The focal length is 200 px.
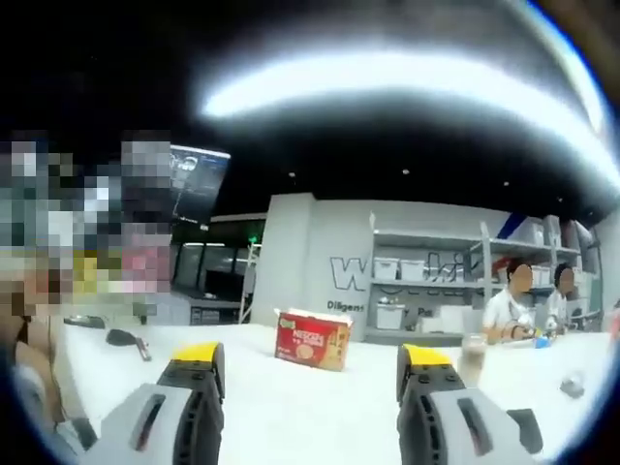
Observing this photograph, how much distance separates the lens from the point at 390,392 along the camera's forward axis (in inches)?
9.30

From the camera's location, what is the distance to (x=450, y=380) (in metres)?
0.059

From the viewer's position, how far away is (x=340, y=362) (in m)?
0.327
